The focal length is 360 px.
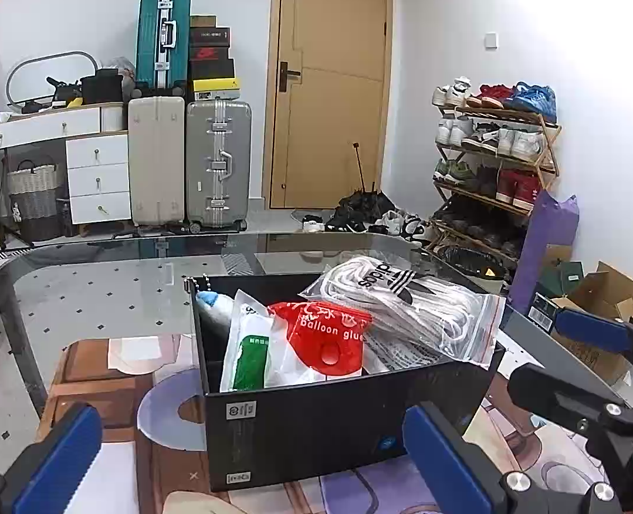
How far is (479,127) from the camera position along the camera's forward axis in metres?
1.631

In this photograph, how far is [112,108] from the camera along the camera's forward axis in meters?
1.551

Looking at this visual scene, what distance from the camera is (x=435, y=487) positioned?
0.263 feet

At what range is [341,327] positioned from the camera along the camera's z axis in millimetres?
182

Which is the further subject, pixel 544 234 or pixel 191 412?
pixel 544 234

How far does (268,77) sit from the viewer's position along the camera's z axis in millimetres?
2219

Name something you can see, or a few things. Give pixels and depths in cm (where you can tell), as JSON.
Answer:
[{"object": "glass table", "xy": [115, 280]}, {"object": "white dresser", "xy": [74, 156], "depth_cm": 153.2}, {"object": "shoe rack", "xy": [497, 145], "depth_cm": 147.3}, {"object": "black open box", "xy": [315, 426], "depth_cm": 15.9}]

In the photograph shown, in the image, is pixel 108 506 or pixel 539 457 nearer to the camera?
pixel 108 506

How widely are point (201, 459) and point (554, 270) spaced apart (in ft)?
4.971

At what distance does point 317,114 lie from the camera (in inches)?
96.41

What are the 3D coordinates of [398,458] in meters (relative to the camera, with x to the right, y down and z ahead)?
(0.056, 0.123, 0.198)

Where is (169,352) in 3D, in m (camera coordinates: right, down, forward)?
(-0.118, 0.076, 0.266)

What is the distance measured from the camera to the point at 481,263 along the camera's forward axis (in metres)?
1.107

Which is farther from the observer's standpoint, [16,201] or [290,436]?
[16,201]

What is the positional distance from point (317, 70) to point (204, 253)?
222.8cm

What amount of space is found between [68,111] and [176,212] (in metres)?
0.841

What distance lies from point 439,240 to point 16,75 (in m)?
2.764

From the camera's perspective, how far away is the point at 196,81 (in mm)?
1730
